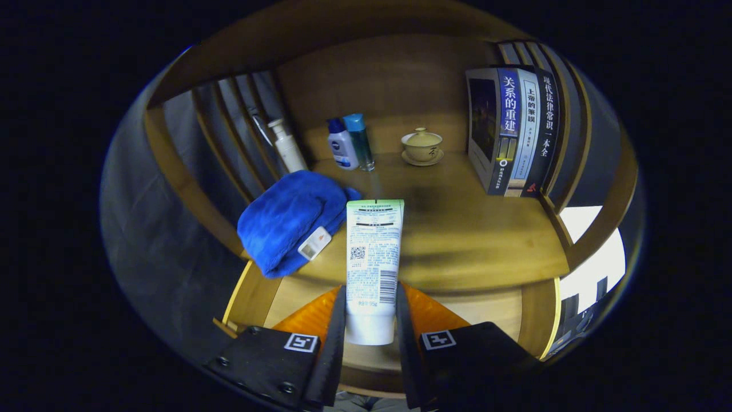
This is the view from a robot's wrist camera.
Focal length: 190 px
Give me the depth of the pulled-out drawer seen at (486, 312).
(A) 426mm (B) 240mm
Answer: B
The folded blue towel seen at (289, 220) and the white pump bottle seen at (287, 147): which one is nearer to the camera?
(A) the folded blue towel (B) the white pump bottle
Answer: A
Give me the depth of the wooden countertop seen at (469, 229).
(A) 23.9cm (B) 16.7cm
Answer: A
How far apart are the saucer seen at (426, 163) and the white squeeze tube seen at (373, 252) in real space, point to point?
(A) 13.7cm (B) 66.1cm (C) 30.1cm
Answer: C
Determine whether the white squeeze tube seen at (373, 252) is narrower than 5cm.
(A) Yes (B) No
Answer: A
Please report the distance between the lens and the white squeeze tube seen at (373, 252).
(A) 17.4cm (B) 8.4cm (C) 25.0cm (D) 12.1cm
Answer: D
